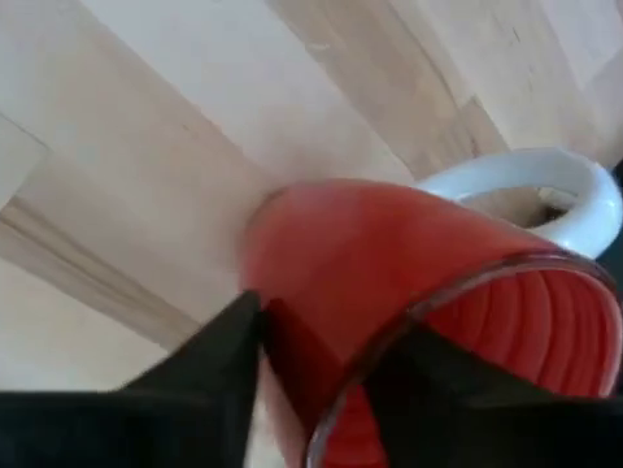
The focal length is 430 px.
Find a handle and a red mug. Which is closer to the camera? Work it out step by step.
Handle: pixel (492, 174), depth ≈ 15.6 cm
Red mug: pixel (374, 259), depth ≈ 9.3 cm
Compare the depths: 9.3 < 15.6
Closer: red mug
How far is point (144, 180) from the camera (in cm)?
16.5
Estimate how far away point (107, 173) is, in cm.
15.9
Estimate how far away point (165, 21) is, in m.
0.15
